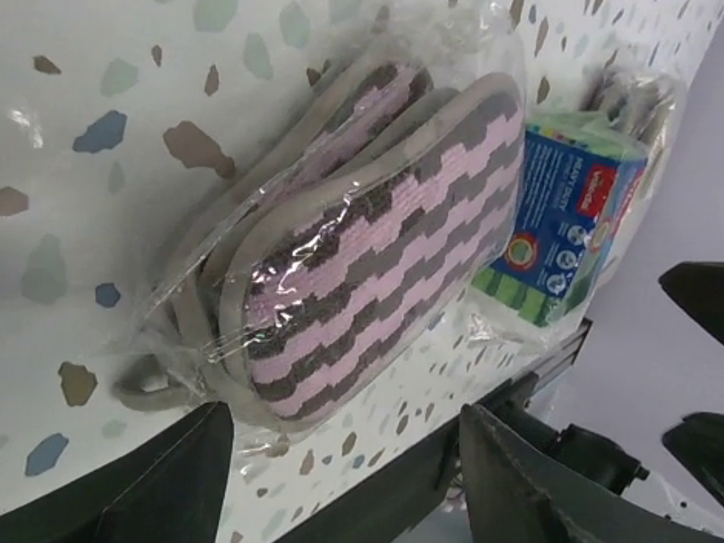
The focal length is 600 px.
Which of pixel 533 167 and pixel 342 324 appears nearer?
pixel 342 324

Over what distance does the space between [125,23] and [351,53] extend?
90 mm

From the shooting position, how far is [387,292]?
196 millimetres

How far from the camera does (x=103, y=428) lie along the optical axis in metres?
0.204

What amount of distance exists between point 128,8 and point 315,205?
6.6 cm

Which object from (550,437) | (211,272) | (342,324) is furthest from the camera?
(550,437)

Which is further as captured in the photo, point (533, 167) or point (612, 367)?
point (612, 367)

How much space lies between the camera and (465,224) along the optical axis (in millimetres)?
222

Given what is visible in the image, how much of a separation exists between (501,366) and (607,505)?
50.7 centimetres

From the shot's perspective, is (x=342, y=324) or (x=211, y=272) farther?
(x=342, y=324)

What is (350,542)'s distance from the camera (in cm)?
44.0

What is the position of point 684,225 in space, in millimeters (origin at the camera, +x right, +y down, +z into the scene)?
(401, -56, 738)

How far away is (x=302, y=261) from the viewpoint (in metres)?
0.163

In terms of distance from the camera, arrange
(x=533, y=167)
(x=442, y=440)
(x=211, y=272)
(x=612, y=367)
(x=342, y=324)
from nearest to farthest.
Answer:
(x=211, y=272), (x=342, y=324), (x=533, y=167), (x=442, y=440), (x=612, y=367)

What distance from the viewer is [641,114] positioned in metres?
0.410

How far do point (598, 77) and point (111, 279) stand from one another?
38.3cm

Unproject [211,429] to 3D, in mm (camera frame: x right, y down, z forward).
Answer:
(-32, 34, 128)

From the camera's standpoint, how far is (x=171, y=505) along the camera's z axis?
0.330ft

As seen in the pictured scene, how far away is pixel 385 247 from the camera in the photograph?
0.612 feet

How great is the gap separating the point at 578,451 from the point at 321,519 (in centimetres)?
27.2

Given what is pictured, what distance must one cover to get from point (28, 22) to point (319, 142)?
8.5cm

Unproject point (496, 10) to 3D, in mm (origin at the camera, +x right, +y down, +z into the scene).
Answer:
(63, -122, 287)

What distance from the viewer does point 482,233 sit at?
23.7 centimetres
